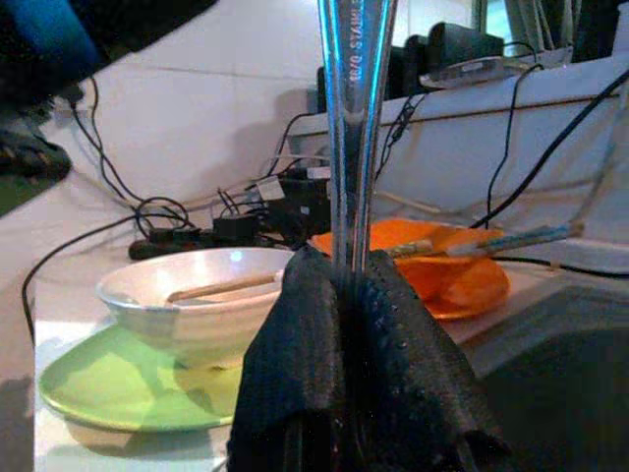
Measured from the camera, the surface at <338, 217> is 8.3 cm away.
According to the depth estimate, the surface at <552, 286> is 42.1 cm from the camera.
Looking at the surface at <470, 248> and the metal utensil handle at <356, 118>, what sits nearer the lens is the metal utensil handle at <356, 118>.
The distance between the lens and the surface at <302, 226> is 70.1 cm.
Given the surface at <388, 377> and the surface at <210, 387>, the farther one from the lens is the surface at <210, 387>.
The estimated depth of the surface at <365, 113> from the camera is 8.0 cm.
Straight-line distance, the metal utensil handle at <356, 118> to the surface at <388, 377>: 4.9 cm.
